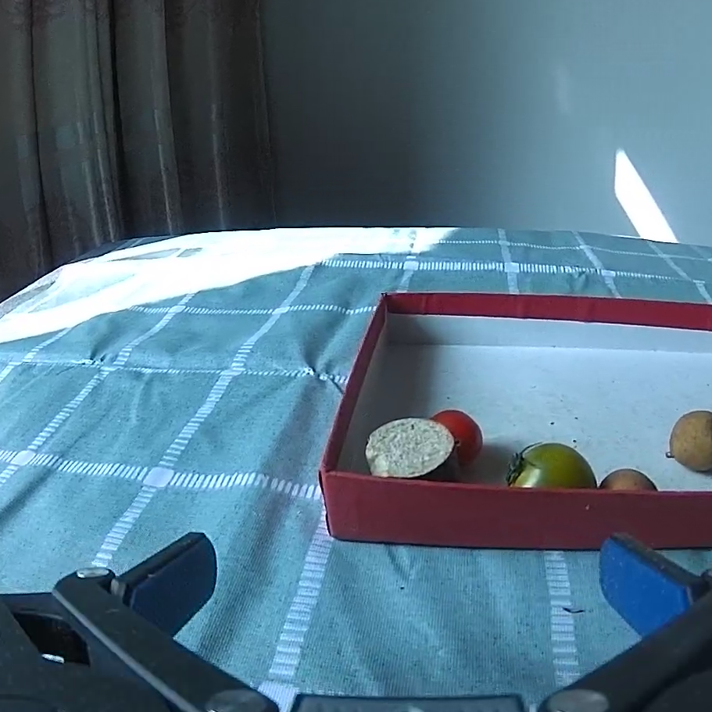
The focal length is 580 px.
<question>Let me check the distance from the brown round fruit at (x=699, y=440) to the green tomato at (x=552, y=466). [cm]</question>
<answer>distance from the brown round fruit at (x=699, y=440) to the green tomato at (x=552, y=466) is roughly 8.5 centimeters</answer>
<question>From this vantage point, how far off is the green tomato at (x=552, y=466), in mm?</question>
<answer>The green tomato at (x=552, y=466) has a depth from the camera of 210 millimeters.</answer>
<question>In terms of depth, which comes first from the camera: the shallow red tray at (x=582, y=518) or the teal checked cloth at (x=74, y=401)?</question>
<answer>In this photo, of the shallow red tray at (x=582, y=518) and the teal checked cloth at (x=74, y=401), the one closer to the camera is the shallow red tray.</answer>
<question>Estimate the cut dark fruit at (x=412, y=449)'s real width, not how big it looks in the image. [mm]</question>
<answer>The width of the cut dark fruit at (x=412, y=449) is 34 millimeters.</answer>
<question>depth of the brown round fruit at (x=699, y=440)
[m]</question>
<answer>From the viewpoint of this photo, the brown round fruit at (x=699, y=440) is 0.241 meters away.</answer>
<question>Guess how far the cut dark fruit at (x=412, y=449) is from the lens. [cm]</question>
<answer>From the lens, the cut dark fruit at (x=412, y=449) is about 21.9 centimeters away.</answer>
